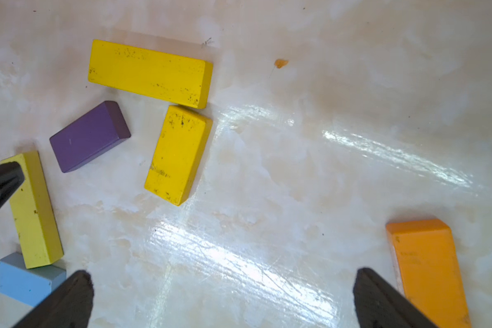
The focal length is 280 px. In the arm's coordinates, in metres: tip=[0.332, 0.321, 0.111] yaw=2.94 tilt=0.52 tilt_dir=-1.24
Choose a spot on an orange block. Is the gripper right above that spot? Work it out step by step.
Orange block: pixel (430, 274)
Where the gripper would land: (260, 207)
Gap right in the image ≈ 0.095 m
Gap up in the image ≈ -0.022 m
Image right, in the arm's axes = (cos(yaw), sin(yaw)) = (cos(2.94), sin(2.94)) = (-0.980, 0.200)
Image up, in the arm's axes = (-sin(yaw), cos(yaw)) = (-0.200, -0.980)
Move = gap right * image right + gap up * image up = 0.095 * (-0.980, 0.200) + (-0.022) * (-0.200, -0.980) = (-0.089, 0.041) m
Target = tip + move = (0.332, 0.321) + (-0.089, 0.041) = (0.243, 0.362) m
Distance to move = sqrt((-0.089)^2 + 0.041^2) = 0.098 m
Lined up (within 0.02 m)? 0.098 >= 0.02, so no
